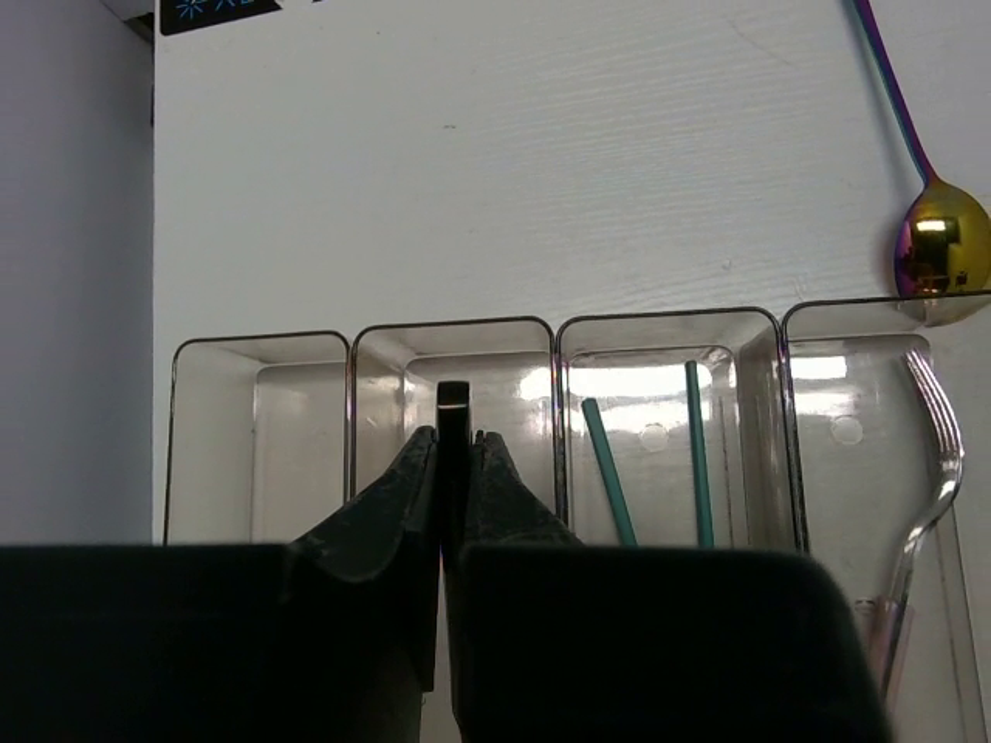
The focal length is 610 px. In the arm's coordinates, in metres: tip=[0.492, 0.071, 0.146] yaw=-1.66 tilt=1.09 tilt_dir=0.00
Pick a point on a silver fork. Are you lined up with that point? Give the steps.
Silver fork: at (889, 635)
Going straight down, the gripper lands at: (520, 470)
Offset right in the picture ≈ 0.146 m
Offset up in the picture ≈ -0.066 m
Picture right, in the arm's axes = (cos(yaw), sin(yaw)) = (cos(-1.66), sin(-1.66)) = (-0.089, -0.996)
Picture up, in the arm's axes = (-sin(yaw), cos(yaw)) = (0.996, -0.089)
Move = offset right × picture right + offset up × picture up = 0.146 × (-0.089, -0.996) + (-0.066) × (0.996, -0.089) = (-0.079, -0.140) m
Goal = tip + move = (0.492, 0.071) + (-0.079, -0.140) = (0.413, -0.069) m
Distance to move = √((-0.079)² + (-0.140)²) = 0.161 m
Lined up (within 0.02 m)? 0.161 ≥ 0.02, so no
